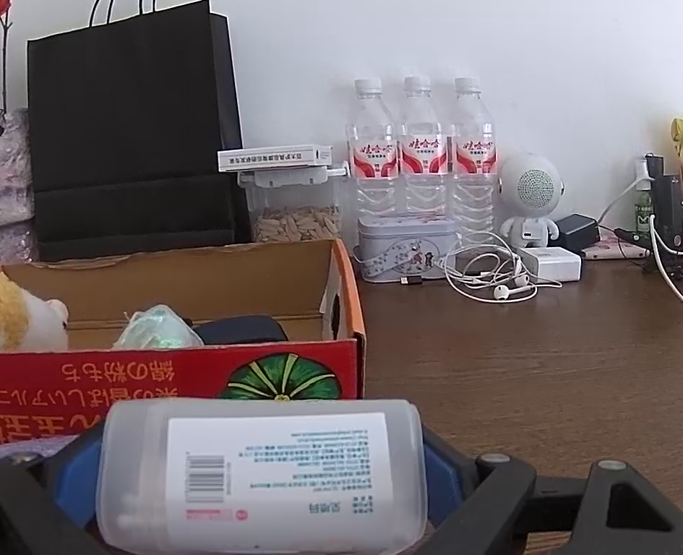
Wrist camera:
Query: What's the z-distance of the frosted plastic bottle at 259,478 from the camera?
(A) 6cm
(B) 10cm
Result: B
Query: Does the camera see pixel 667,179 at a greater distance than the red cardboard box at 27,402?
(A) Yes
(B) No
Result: A
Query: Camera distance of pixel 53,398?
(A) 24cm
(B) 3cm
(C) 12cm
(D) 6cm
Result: A
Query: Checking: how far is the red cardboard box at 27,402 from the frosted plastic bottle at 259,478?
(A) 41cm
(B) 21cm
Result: B
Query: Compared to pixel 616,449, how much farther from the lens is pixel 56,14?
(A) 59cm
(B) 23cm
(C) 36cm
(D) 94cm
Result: C
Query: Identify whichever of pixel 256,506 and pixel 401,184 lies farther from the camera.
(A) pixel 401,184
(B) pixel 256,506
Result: A
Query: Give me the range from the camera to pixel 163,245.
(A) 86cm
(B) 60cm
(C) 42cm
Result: B
